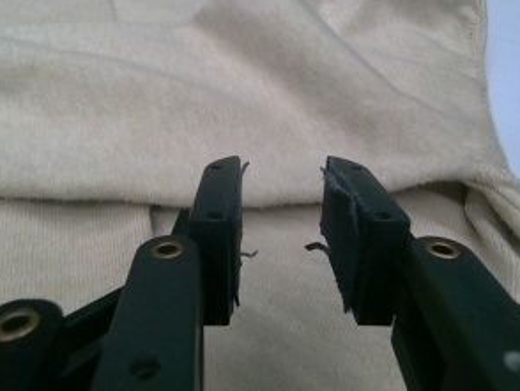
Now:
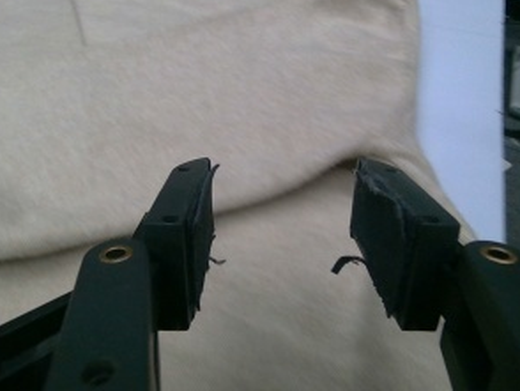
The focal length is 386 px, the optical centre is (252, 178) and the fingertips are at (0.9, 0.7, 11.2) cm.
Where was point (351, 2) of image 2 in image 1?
[419, 4]
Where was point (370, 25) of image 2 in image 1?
[436, 33]
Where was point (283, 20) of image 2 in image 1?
[343, 16]
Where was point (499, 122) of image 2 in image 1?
out of view
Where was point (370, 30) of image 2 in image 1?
[439, 40]
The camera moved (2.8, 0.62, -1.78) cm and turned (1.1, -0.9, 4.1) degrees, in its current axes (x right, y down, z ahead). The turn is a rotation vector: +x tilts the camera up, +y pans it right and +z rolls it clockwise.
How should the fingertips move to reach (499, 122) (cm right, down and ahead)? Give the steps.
In image 1: out of view, so can't triangulate
Depth by eye ≈ 22.1 cm
Right of the camera ≈ 14.3 cm
Down from the camera ≈ -3.2 cm
Offset = (right, down, depth) − fingertips = (14.3, -3.2, 22.1) − (0.9, 0.7, 11.2) = (13.4, -3.9, 10.9) cm
Between the fingers? no
